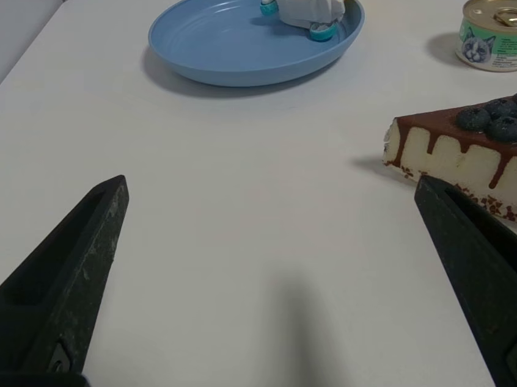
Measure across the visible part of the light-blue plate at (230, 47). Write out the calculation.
True size ≈ 19.3 cm
Edge pixels: (149, 44), (363, 22)
Apparent size = √((363 − 149)² + (44 − 22)²) = 215 px
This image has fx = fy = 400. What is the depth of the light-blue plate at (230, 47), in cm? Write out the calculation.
Distance from the camera = focal length × true size ÷ apparent size = 400 × 19.3 ÷ 215 = 35.9 cm
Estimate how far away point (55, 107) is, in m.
0.349
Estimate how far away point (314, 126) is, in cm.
28.5
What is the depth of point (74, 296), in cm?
8.0
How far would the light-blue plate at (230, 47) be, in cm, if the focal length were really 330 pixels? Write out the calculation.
Distance from the camera = focal length × true size ÷ apparent size = 330 × 19.3 ÷ 215 = 29.6 cm
